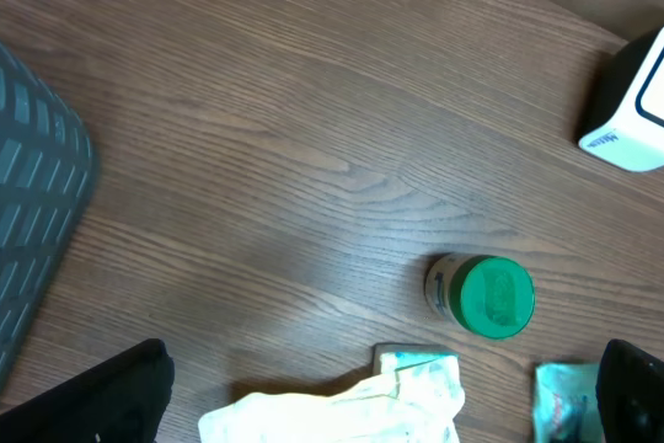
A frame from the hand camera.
With 10cm more along my pointing direction, would I still be short of the grey basket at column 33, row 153? Reply YES or NO.
Answer:
YES.
What's the sideways correction so the jaws line up with the grey basket, in cm? Leave out the unit. Use signs: + is left.
Answer:
+18.7
